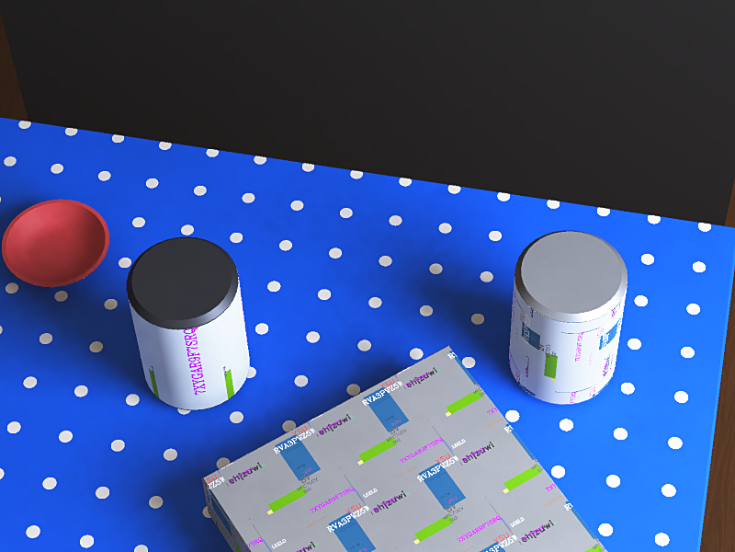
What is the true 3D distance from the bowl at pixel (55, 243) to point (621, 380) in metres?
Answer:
0.42 metres
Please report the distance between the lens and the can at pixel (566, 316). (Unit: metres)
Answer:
1.26 metres
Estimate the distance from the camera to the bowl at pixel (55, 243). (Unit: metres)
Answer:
1.44 metres
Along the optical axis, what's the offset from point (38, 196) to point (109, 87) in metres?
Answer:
0.53 metres
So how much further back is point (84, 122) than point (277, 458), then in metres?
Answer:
0.78 metres
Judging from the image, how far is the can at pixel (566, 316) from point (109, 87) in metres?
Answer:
0.86 metres
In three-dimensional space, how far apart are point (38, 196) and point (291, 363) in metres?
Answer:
0.25 metres
